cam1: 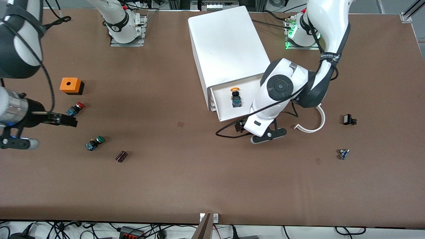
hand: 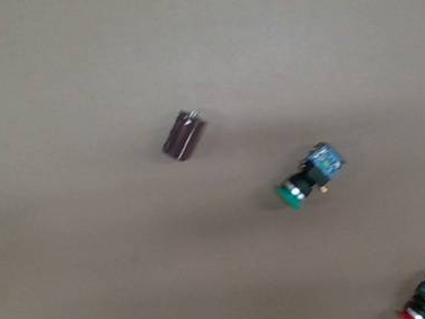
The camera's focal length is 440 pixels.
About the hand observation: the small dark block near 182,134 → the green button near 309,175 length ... 15.0 cm
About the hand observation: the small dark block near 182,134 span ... 5.8 cm
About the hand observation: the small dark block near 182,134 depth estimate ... 48.5 cm
